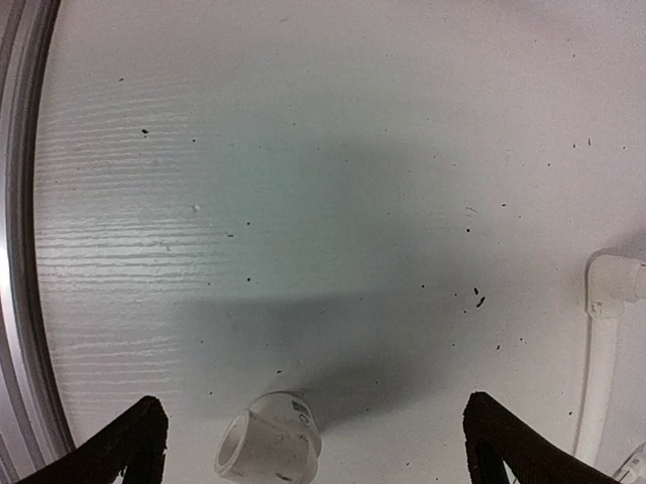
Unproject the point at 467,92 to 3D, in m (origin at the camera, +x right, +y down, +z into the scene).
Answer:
(0.096, -0.095, 0.191)

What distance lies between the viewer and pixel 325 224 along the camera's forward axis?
17.5 centimetres

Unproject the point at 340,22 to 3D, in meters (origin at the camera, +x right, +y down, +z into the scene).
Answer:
(0.014, -0.125, 0.170)

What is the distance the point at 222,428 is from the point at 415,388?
11.6 cm

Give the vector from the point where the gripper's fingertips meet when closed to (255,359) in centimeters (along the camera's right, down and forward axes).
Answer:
(-3.3, 0.9, 7.8)

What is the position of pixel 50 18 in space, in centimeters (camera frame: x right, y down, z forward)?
(-15.2, -12.9, 12.9)

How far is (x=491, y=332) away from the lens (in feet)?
0.672

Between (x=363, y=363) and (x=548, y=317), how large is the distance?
153 mm

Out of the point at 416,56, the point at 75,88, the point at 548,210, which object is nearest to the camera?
the point at 75,88

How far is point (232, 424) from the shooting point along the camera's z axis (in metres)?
0.164

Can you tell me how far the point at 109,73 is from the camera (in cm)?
14.5

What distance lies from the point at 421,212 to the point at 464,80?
0.305 feet

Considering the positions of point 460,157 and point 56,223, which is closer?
point 56,223

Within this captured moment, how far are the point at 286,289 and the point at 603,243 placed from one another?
10.74 inches

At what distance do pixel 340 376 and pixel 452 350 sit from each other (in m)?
0.074

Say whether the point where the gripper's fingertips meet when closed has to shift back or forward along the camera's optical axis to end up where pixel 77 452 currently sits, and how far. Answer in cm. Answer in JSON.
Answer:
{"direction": "back", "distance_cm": 3.6}

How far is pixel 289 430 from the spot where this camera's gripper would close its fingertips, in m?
0.057

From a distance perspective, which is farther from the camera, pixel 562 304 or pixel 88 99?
pixel 562 304

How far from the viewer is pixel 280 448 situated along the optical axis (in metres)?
0.126

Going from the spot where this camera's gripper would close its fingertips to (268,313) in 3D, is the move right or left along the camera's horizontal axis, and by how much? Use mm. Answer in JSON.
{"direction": "left", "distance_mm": 26}

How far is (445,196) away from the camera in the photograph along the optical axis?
190 mm

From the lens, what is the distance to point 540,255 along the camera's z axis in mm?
212

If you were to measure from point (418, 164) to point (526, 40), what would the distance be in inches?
6.06

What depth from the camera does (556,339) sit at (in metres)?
0.223

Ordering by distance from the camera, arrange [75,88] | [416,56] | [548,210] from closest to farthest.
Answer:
[75,88]
[416,56]
[548,210]

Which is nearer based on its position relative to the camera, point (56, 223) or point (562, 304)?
point (56, 223)

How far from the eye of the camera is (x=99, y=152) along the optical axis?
147 millimetres
